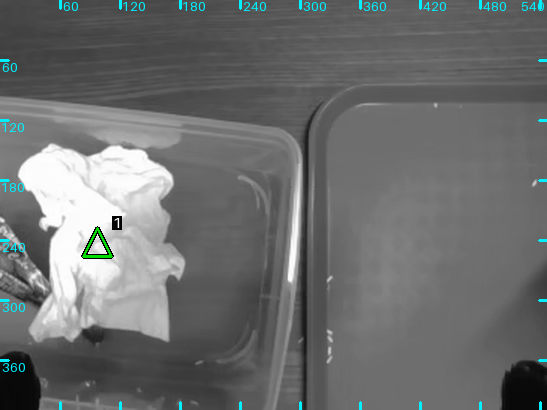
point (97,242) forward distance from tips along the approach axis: 21 centimetres
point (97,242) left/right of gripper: left
